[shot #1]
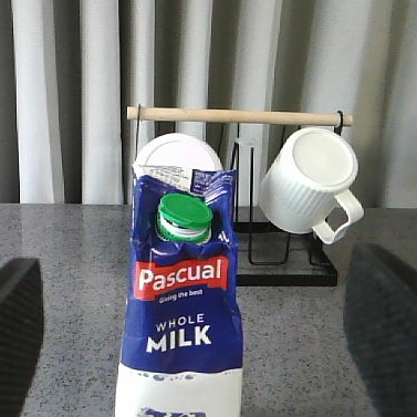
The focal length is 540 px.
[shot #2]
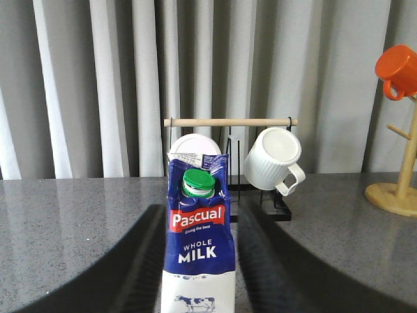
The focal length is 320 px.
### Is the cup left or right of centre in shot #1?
right

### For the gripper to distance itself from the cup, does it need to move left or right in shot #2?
left

